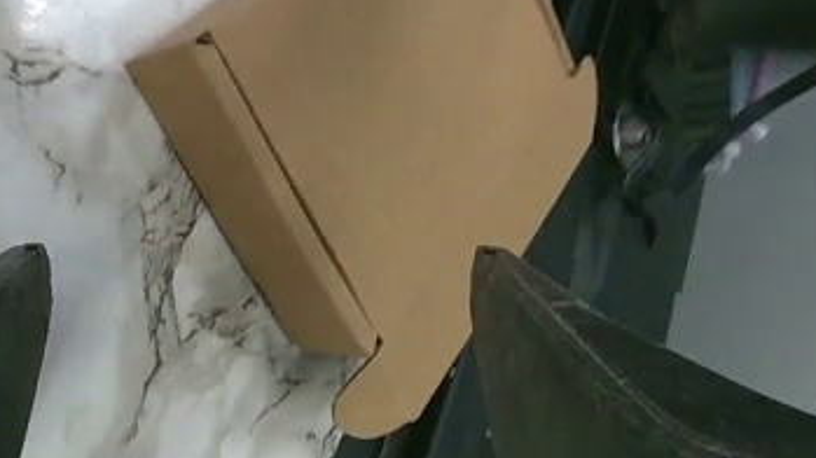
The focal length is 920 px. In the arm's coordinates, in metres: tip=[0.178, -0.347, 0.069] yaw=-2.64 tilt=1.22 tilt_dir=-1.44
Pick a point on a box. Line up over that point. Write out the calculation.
Box: pixel (375, 108)
Going straight down, the gripper lands at: (75, 283)
Offset right in the image ≈ 0.062 m
Offset up in the image ≈ 0.042 m
Image right, in the arm's axes = (cos(yaw), sin(yaw)) = (cos(-2.64), sin(-2.64)) = (-0.877, -0.481)
Image up, in the arm's axes = (-sin(yaw), cos(yaw)) = (0.481, -0.877)
Move = offset right × image right + offset up × image up = 0.062 × (-0.877, -0.481) + 0.042 × (0.481, -0.877) = (-0.034, -0.067) m
New position = tip + move = (0.178, -0.347) + (-0.034, -0.067) = (0.144, -0.414) m
Length of the move = √((-0.034)² + (-0.067)²) = 0.075 m
Lined up before the move (within 0.02 m)? 0.075 ≥ 0.02, so no
